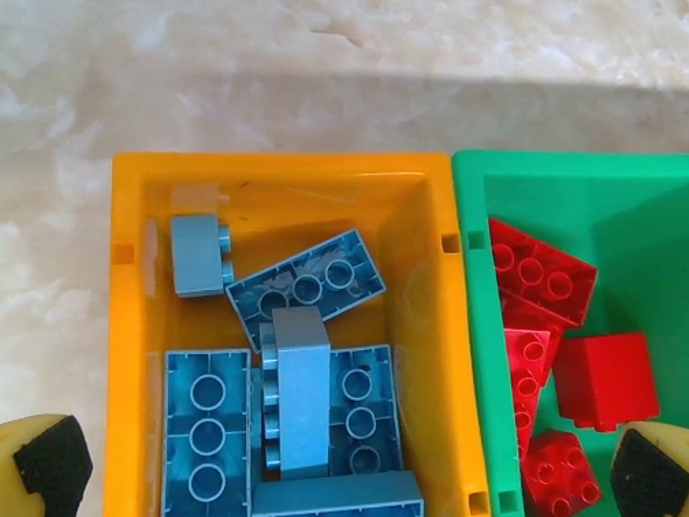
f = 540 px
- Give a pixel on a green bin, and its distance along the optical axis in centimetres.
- <660, 231>, 24 cm
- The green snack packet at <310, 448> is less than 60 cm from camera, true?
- Not in this picture.
